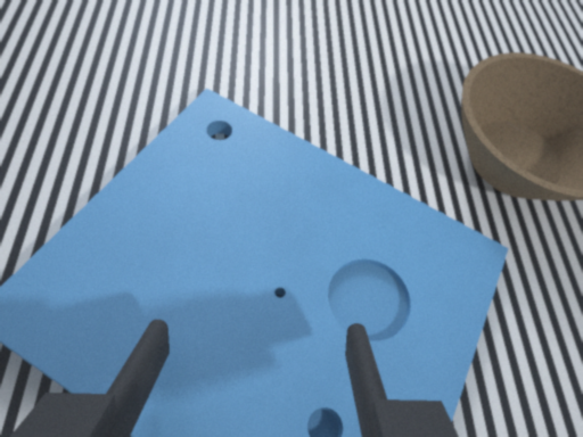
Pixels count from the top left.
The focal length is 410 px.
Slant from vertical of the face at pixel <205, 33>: 90°
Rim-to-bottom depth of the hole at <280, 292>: 0.9cm
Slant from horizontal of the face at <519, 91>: 58°
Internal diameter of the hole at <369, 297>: 3.6cm
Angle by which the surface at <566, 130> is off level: 57°
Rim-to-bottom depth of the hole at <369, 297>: 0.4cm
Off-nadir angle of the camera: 30°
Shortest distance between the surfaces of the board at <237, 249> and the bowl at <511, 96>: 2.8cm
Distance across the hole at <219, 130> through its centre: 1.3cm
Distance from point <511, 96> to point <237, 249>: 18.3cm
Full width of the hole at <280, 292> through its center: 0.5cm
